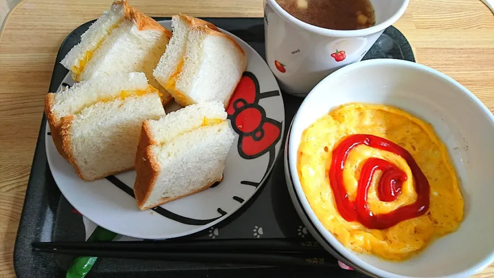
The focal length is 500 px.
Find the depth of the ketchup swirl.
Approx. 33.0 centimeters

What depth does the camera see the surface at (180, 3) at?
Approx. 44.4 centimeters

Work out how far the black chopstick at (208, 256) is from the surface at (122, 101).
Approx. 12.1 centimeters

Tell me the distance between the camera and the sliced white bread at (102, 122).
Approx. 33.7 centimeters

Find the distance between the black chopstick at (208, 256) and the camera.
Approx. 32.5 centimeters

